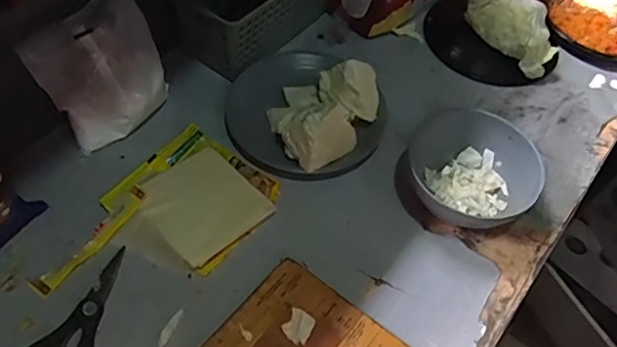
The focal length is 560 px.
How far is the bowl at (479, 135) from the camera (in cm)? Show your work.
Opposite edges: (409, 168), (545, 168)
Actual span ≈ 17.2 cm
Span in the image = 545 − 409 = 136 px
Depth = focal length × actual span / span in the image = 560 × 17.2 / 136 = 70.8 cm
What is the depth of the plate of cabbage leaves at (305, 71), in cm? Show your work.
Opposite edges: (224, 115), (387, 115)
Actual span ≈ 22.2 cm
Span in the image = 387 − 224 = 163 px
Depth = focal length × actual span / span in the image = 560 × 22.2 / 163 = 76.3 cm
